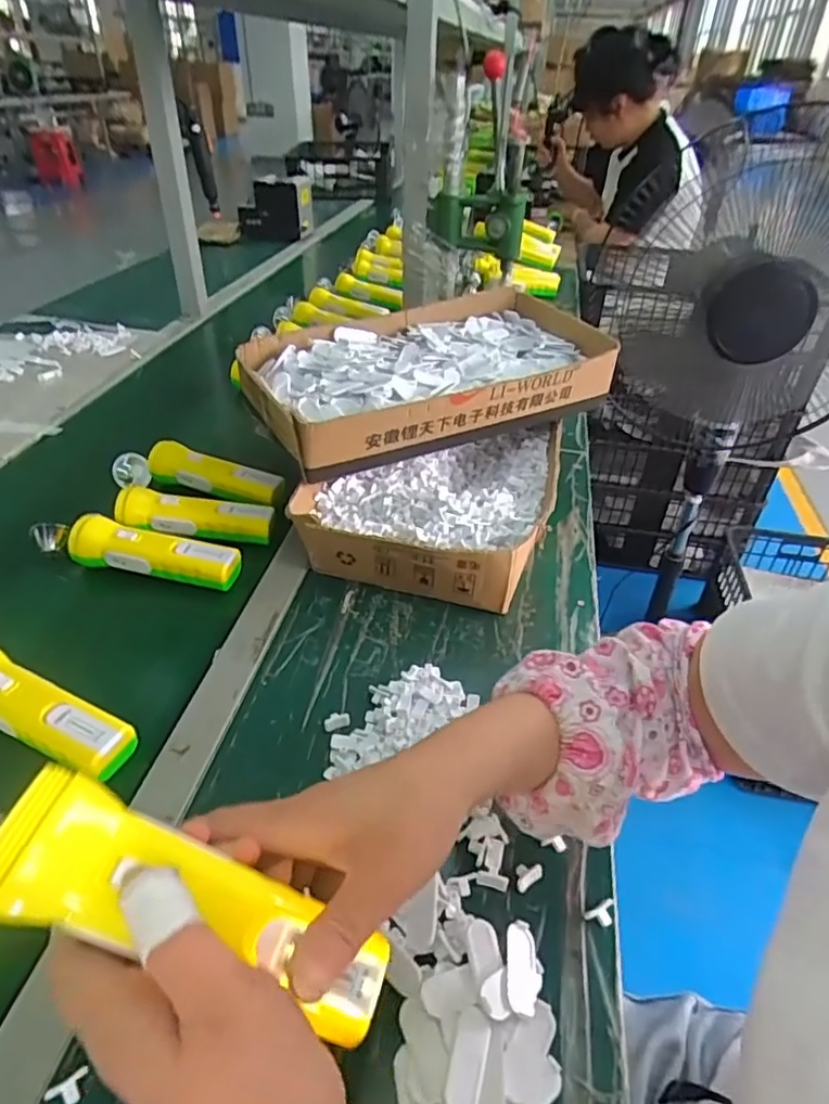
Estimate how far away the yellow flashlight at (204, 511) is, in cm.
69.0
